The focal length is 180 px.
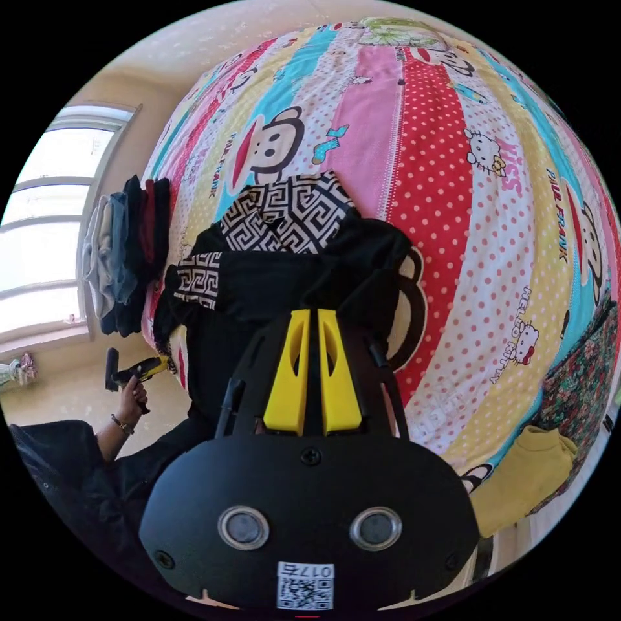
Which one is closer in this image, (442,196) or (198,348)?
(442,196)

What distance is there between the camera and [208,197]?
0.916 feet

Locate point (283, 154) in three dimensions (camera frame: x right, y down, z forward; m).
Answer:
(-0.037, -0.246, 0.210)

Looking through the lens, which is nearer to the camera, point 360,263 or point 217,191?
point 360,263

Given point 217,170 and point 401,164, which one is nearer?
point 401,164

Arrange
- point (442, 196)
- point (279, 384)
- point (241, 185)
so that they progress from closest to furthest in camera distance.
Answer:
point (279, 384) → point (442, 196) → point (241, 185)

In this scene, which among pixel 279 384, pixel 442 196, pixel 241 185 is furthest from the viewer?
pixel 241 185

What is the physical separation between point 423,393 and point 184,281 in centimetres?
39.4

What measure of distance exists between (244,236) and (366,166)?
192 millimetres

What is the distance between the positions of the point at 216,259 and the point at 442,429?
1.287ft

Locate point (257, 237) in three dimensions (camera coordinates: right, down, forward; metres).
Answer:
(-0.072, -0.111, 0.238)

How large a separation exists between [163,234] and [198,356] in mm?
326

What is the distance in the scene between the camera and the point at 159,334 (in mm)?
366

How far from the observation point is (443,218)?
0.143 meters

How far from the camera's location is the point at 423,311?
16.8cm

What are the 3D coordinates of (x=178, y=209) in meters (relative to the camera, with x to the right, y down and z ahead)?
(-0.309, -0.255, 0.323)

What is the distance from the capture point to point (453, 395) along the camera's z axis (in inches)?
6.29

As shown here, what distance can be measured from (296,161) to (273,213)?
8.8 centimetres

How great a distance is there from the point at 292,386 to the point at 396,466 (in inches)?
1.91

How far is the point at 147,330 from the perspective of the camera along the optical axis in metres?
0.462

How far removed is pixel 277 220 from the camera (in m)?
0.219

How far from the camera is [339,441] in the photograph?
48mm

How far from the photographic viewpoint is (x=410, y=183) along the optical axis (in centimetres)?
14.9
